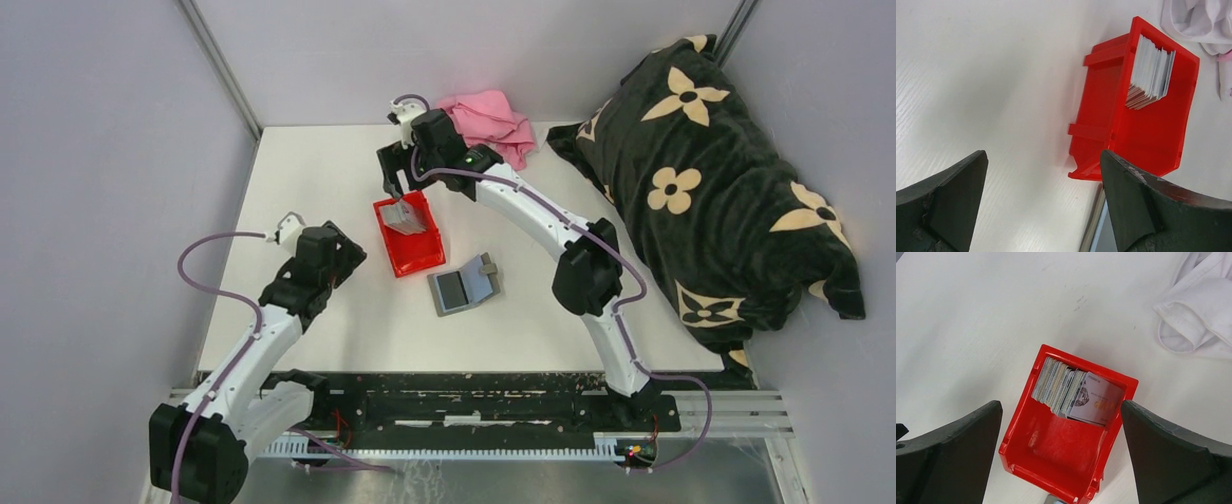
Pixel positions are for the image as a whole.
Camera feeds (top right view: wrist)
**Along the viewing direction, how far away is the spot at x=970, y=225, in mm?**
111 mm

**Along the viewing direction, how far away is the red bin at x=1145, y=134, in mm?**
321 mm

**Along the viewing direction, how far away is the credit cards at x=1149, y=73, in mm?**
252 mm

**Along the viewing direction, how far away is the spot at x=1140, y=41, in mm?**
243 mm

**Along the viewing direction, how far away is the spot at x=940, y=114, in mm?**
212 mm

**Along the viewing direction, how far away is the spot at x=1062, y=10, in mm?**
274 mm

